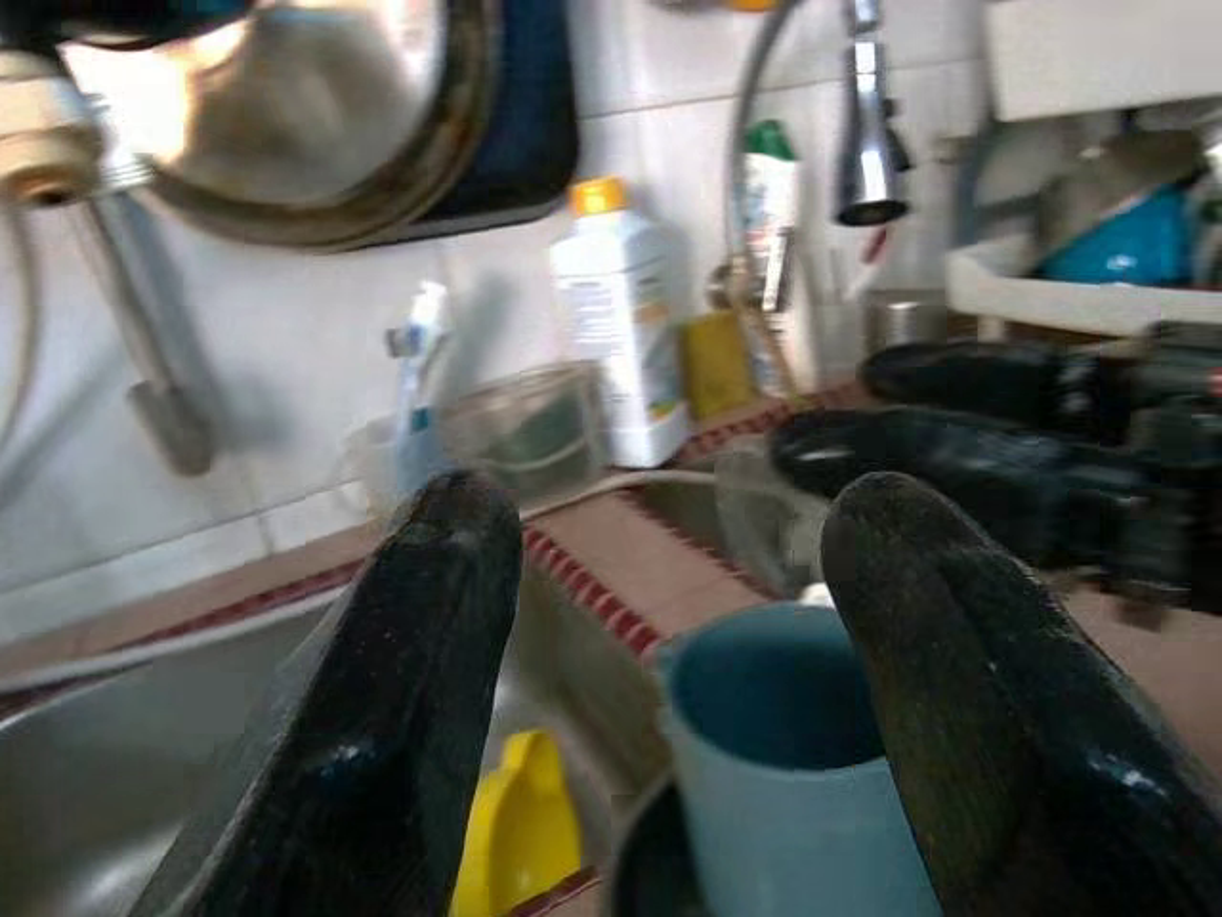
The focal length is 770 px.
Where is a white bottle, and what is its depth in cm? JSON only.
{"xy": [613, 262], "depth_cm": 56.9}
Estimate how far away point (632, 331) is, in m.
0.585
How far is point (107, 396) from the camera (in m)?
0.518
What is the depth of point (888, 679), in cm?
8.6
